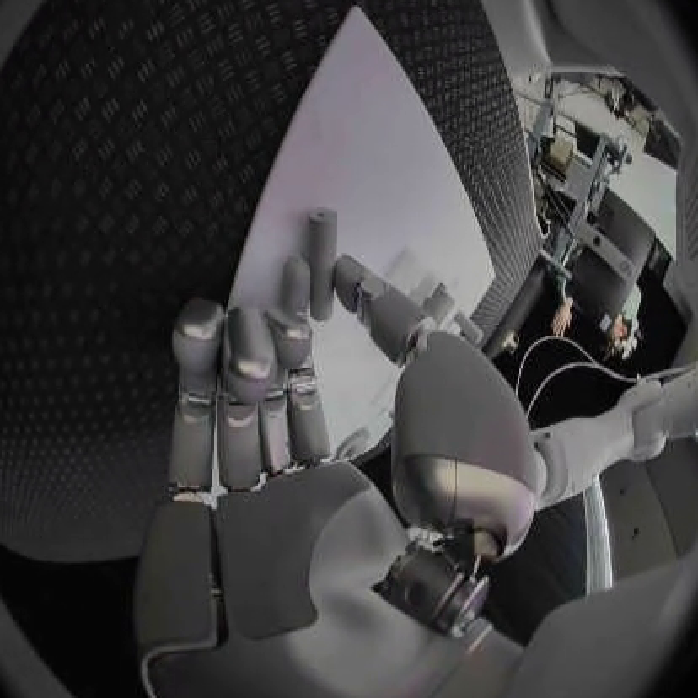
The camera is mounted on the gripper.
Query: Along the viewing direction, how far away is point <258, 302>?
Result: approximately 12.3 cm
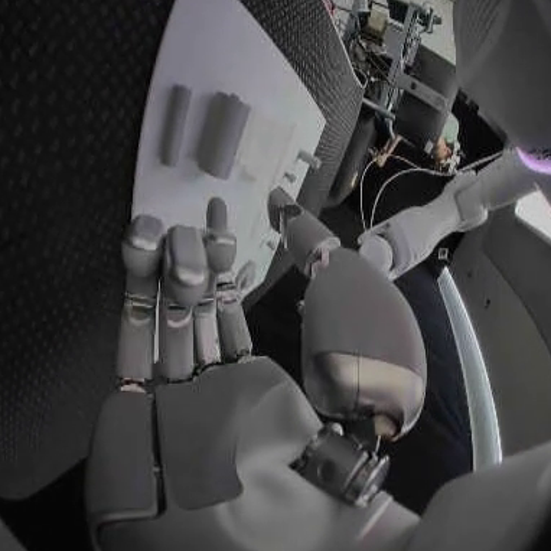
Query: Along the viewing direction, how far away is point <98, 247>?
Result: approximately 12.1 cm
